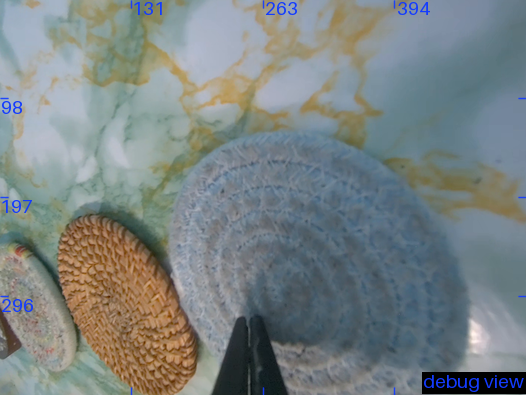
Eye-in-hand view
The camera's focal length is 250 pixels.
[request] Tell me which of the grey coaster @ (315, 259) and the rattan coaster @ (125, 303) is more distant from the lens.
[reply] rattan coaster
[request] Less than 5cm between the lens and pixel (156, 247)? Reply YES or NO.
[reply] NO
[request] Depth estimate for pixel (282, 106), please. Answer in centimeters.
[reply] 7.8
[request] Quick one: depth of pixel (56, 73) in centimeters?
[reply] 11.3
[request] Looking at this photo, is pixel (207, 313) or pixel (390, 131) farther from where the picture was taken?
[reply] pixel (207, 313)
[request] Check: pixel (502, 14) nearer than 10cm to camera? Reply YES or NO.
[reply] YES
